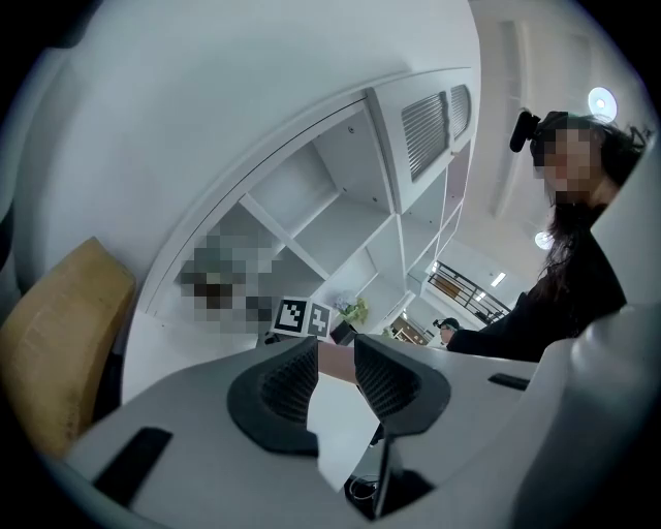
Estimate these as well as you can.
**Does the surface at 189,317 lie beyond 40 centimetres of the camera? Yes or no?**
No

